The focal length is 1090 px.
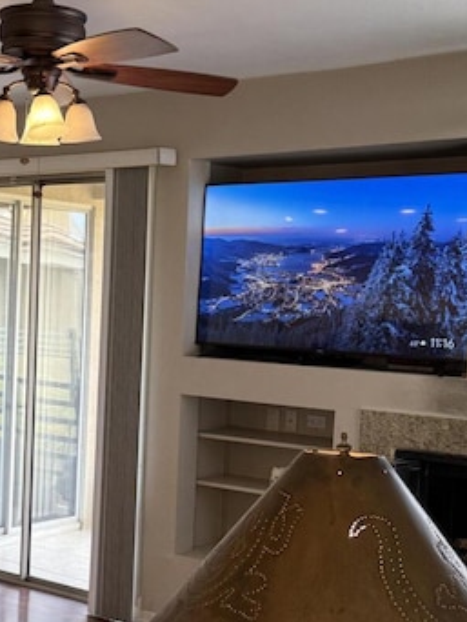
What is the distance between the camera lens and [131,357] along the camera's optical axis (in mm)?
5644

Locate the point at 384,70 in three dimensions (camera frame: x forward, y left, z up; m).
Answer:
(4.94, -0.65, 1.05)

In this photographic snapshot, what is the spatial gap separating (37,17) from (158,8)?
2.86 ft

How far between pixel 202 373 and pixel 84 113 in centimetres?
231

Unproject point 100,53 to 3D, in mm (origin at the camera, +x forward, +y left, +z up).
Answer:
(3314, 404, 777)

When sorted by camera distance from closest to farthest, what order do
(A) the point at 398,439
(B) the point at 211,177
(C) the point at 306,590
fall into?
(C) the point at 306,590 < (A) the point at 398,439 < (B) the point at 211,177

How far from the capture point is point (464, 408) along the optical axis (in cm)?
466

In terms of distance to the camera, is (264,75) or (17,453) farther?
(17,453)

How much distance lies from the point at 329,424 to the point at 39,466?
179 cm

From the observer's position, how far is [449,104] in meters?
4.75

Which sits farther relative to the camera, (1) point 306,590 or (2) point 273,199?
(2) point 273,199

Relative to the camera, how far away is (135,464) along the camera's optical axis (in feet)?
18.4

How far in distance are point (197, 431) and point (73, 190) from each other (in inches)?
60.8

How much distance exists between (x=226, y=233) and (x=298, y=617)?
438cm

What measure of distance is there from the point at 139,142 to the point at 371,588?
4.65m

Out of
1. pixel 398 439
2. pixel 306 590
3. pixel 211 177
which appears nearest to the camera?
pixel 306 590

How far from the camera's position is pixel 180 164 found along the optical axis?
555 cm

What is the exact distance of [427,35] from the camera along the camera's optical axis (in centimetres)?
445

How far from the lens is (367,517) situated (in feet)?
4.13

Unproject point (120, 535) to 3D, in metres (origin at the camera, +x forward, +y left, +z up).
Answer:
(5.65, 0.59, -1.17)

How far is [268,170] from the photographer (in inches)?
227

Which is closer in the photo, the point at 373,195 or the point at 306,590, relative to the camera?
the point at 306,590

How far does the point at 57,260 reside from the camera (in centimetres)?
617
